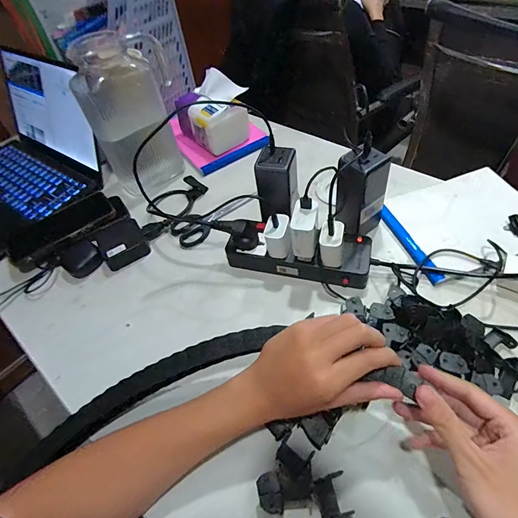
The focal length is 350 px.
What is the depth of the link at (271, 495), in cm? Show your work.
Edges: (266, 472), (273, 514)
Physical size ≈ 3.9 cm
Size in the image = sqrt((273 - 266)^2 + (514 - 472)^2) = 43 px
Distance = focal length * physical size / size in the image = 350 * 3.9 / 43 = 31.7 cm
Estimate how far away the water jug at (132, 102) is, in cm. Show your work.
Edges: (111, 30), (150, 194)
Physical size ≈ 32.1 cm
Size in the image = sqrt((150 - 111)^2 + (194 - 30)^2) = 169 px
Distance = focal length * physical size / size in the image = 350 * 32.1 / 169 = 66.5 cm
